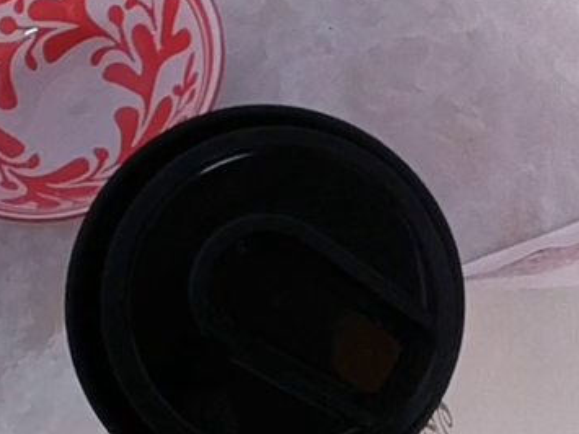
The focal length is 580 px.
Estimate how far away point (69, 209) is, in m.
0.175
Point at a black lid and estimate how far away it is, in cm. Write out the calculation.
Position in the image: (265, 278)
Edges: (67, 305), (462, 305)
Size in pixels = 462 - 67 = 395 px
True size ≈ 7.9 cm
Distance = focal length * true size / size in pixels = 580 * 7.9 / 395 = 11.6 cm
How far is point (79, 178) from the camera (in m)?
0.210
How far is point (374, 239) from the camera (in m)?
0.114
